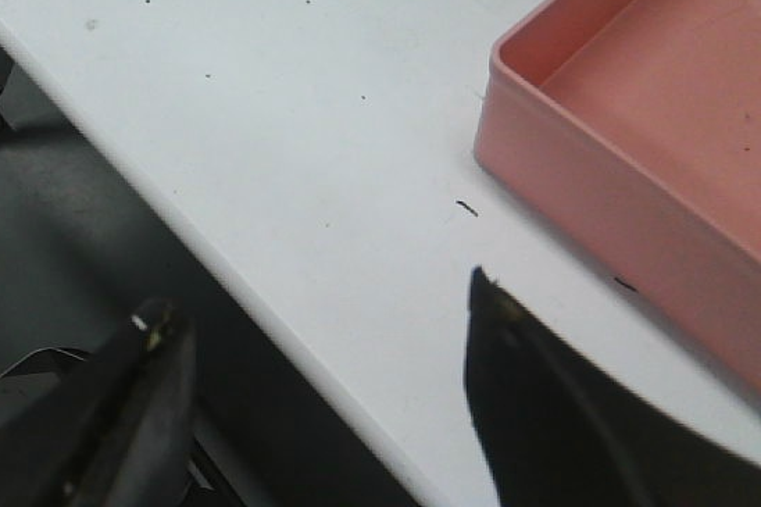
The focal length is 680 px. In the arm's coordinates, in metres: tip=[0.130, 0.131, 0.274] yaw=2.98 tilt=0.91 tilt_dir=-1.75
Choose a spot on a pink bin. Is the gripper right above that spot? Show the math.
Pink bin: pixel (620, 121)
Going straight down, the gripper lands at: (318, 499)
Error right in the image ≈ 0.199 m
Error up in the image ≈ 0.217 m
Image right, in the arm's axes = (cos(yaw), sin(yaw)) = (cos(2.98), sin(2.98)) = (-0.987, 0.161)
Image up, in the arm's axes = (-sin(yaw), cos(yaw)) = (-0.161, -0.987)
Move = error right × image right + error up × image up = 0.199 × (-0.987, 0.161) + 0.217 × (-0.161, -0.987) = (-0.231, -0.182) m
Goal = tip + move = (0.130, 0.131) + (-0.231, -0.182) = (-0.101, -0.051) m
Length of the move = √((-0.231)² + (-0.182)²) = 0.294 m
Lined up (within 0.02 m)? 0.294 ≥ 0.02, so no
